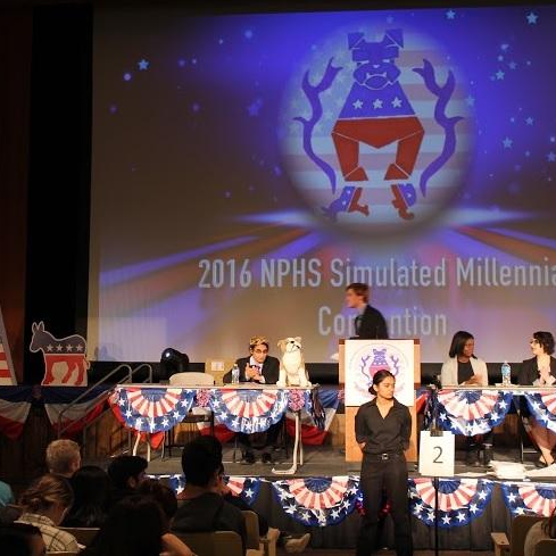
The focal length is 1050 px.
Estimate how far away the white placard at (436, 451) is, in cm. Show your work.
Opposite edges: (438, 431), (438, 477)
Actual size ≈ 28.8 cm
Size in pixels = 477 − 431 = 46 px
Depth = focal length × actual size ÷ size in pixels = 1050 × 28.8 ÷ 46 = 657.4 cm
